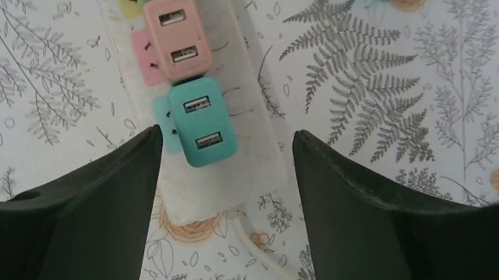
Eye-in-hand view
Width across the teal plug at (x=202, y=121), please. -> 26 mm.
Which has the larger distance to the camera, the white socket strip at (x=250, y=154) or the teal plug at (x=202, y=121)? -> The white socket strip.
How far from the teal plug at (x=202, y=121) is the white socket strip at (x=250, y=154)? -> 60 mm.
Check the length of the teal plug at (x=202, y=121). -> 40 mm.
